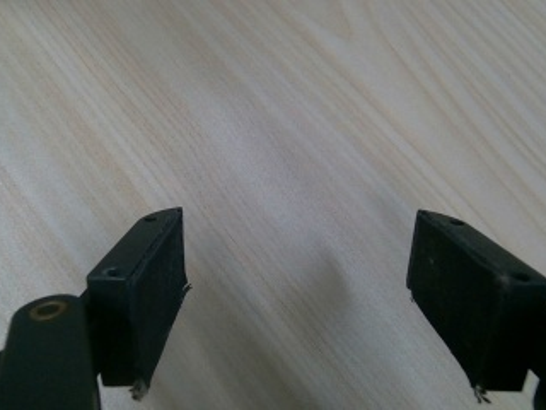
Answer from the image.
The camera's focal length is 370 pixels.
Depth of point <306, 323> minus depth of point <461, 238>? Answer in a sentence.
The front-to-back separation from point <461, 238> back to point <306, 323> is 0.041 metres.
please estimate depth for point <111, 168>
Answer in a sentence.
The distance from the camera to point <111, 168> comes out to 0.119 metres.
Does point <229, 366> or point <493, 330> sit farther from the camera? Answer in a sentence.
From the camera's viewpoint, the farther of point <229, 366> and point <493, 330> is point <229, 366>.
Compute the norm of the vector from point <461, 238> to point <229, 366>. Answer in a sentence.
In the real scene, point <461, 238> and point <229, 366> are separated by 0.076 metres, point to point.
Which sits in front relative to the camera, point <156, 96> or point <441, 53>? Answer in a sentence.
Comparing how far point <156, 96> and point <441, 53> are from the camera, the nearer is point <156, 96>.
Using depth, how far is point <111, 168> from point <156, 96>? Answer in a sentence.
Point <111, 168> and point <156, 96> sit about 0.030 metres from each other.
